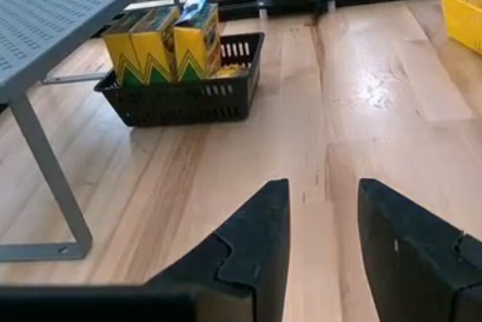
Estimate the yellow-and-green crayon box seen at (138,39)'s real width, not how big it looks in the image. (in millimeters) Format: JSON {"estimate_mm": 63}
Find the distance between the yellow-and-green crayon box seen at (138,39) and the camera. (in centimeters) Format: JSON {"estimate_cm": 41}
